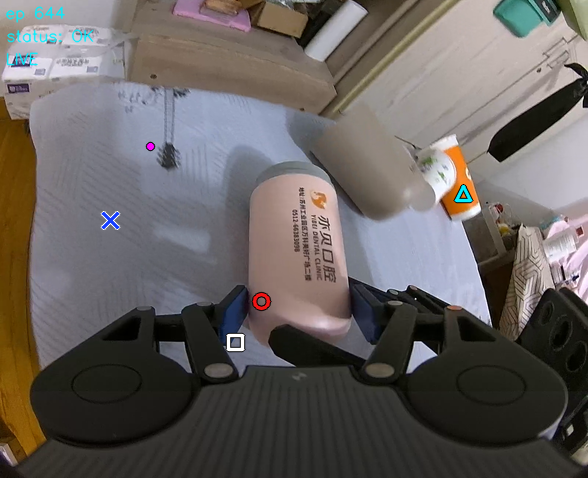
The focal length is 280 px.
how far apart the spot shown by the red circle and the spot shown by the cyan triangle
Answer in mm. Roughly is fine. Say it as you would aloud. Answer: Three hundred ninety-four millimetres.
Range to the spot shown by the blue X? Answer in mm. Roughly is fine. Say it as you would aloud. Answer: One hundred forty-nine millimetres.
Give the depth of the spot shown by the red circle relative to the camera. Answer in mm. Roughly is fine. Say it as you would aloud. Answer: One hundred thirty-eight millimetres.
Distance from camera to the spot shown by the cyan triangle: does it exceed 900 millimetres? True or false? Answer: False.
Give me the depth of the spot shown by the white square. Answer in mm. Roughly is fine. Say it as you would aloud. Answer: One hundred sixty-four millimetres.
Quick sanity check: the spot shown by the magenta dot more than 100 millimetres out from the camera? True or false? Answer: True.
